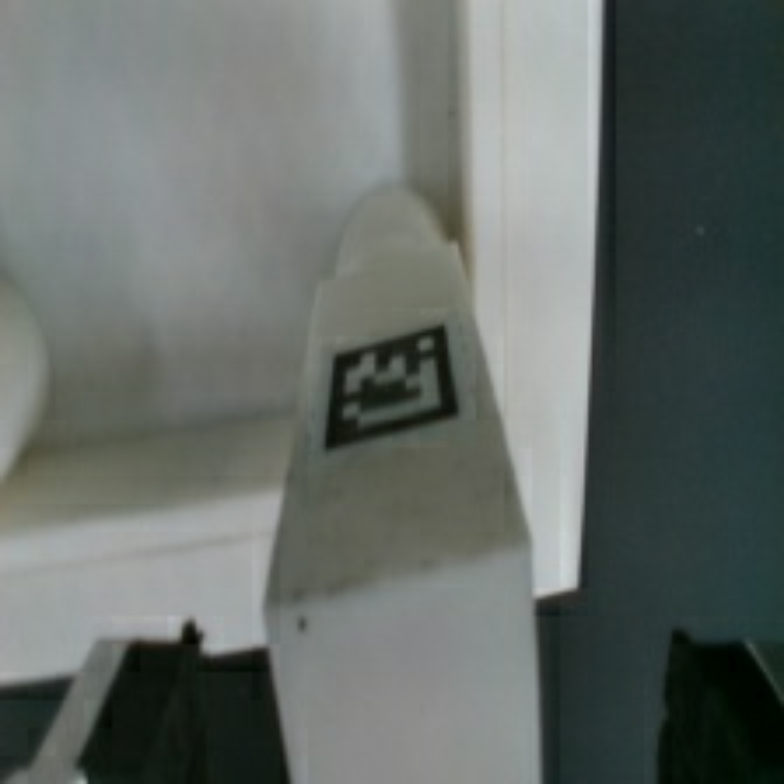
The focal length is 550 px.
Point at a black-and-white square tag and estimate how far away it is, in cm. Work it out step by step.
Location: (407, 383)
Endpoints: (329, 402), (451, 370)
Size in pixels = √((451 - 329)² + (402 - 370)²) = 126 px
Actual size ≈ 2.1 cm
Depth = focal length · actual size / size in pixels = 550 · 2.1 / 126 = 9.2 cm
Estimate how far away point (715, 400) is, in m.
0.173
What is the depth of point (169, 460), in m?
0.156
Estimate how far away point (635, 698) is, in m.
0.203
